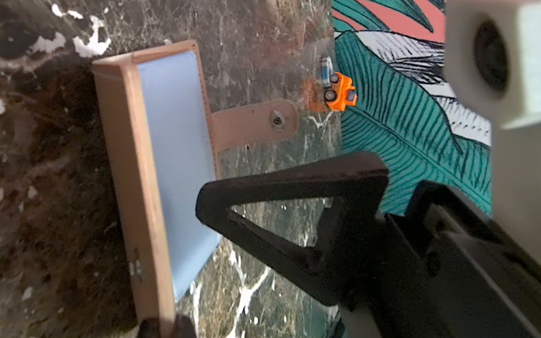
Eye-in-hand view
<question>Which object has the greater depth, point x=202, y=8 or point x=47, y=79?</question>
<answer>point x=202, y=8</answer>
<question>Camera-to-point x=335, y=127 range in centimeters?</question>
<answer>61.8 cm</answer>
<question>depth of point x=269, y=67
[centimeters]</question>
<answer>34.3 cm</answer>
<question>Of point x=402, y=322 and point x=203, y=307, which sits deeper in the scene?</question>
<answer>point x=203, y=307</answer>
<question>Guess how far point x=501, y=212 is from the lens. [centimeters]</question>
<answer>15.5 cm</answer>
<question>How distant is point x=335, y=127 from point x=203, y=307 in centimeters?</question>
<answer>43.3 cm</answer>
